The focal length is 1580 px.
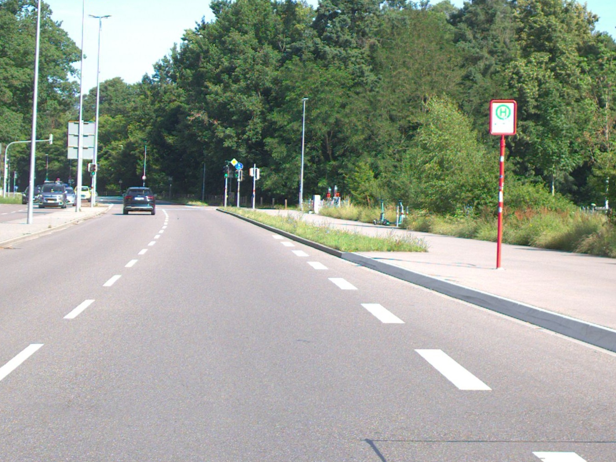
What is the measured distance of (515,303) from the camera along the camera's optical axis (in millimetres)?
20257

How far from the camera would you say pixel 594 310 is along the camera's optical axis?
1907cm

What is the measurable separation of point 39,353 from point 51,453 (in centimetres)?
534

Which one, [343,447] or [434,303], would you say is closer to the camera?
[343,447]

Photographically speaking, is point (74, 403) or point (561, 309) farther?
point (561, 309)

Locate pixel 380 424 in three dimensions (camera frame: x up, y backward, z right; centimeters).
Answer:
(-127, -1051, 48)

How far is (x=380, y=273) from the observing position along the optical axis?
28858 mm

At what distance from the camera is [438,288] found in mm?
24969

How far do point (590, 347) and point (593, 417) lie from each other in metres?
5.06

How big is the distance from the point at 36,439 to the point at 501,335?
837 centimetres

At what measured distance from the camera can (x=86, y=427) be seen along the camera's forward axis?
401 inches

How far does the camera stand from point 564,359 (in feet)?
48.9

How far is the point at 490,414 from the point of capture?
11294 millimetres

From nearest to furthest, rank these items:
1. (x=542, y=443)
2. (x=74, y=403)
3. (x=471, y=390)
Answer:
(x=542, y=443) → (x=74, y=403) → (x=471, y=390)

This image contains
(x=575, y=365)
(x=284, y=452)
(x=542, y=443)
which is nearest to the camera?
(x=284, y=452)

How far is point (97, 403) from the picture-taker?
1133 cm

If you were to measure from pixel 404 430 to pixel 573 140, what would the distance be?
51.9m

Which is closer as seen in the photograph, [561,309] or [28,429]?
[28,429]

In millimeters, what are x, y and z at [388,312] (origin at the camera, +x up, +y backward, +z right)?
(-1026, -19990, 1011)

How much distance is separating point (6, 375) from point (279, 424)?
3274mm

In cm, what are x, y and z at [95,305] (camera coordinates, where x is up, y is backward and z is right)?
(-94, -2012, -271)

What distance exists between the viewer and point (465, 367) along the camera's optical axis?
1400 cm

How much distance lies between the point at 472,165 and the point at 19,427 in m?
56.1
